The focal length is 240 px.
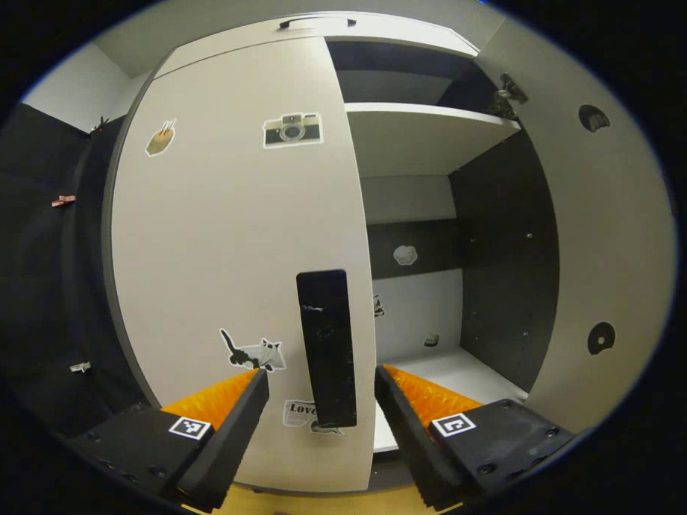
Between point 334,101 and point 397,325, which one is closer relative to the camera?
point 334,101

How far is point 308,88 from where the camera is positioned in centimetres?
17.2

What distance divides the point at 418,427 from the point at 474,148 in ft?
1.37

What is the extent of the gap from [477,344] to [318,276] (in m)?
0.46

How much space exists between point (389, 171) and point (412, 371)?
46.0cm

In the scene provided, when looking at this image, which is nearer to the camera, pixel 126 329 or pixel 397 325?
pixel 126 329

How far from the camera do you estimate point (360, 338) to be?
17.6 centimetres

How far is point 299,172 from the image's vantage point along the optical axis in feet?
0.57

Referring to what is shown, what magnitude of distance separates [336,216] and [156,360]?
24.2cm

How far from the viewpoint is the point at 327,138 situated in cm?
17.4

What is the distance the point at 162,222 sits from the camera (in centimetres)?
16.6

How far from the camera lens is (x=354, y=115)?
0.742 ft

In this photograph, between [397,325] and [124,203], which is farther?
[397,325]

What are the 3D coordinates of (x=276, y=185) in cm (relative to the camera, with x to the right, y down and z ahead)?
(-5.1, -6.3, 17.2)

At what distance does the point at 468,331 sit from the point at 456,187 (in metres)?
0.35

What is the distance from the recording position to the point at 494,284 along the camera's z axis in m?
0.37

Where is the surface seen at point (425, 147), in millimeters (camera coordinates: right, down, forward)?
(134, -195, 323)

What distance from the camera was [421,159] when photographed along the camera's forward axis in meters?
0.38

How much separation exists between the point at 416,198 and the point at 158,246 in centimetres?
47.6

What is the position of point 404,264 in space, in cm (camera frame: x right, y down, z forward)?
(12.9, 1.8, 49.0)

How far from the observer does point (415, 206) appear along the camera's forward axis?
0.49 metres
